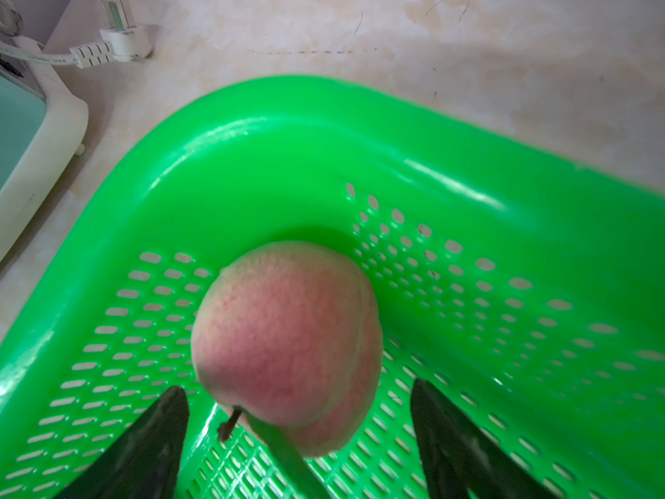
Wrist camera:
Q: Hey, is the green basket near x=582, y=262 within 2 in of your fingertips right now?
A: no
